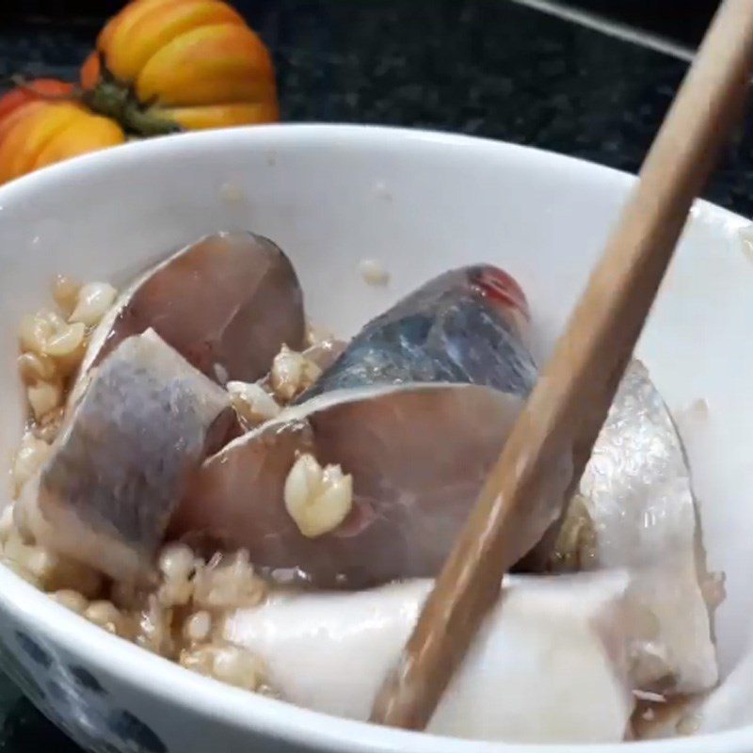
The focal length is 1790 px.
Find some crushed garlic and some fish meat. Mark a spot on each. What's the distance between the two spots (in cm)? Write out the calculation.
Crushed garlic: pixel (317, 496), depth ~ 32.1 cm
Fish meat: pixel (497, 676), depth ~ 29.8 cm
Difference in the image plane ~ 4.2 cm
Depth difference = 32.1 - 29.8 = 2.3 cm
Straight-line distance = sqrt(difference in the image plane**2 + depth difference**2) = sqrt(4.2**2 + 2.3**2) = 4.8 cm
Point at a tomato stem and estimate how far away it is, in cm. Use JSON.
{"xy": [125, 106], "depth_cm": 54.3}
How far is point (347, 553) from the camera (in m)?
0.330
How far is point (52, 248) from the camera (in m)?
0.373
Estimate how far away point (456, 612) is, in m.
0.292
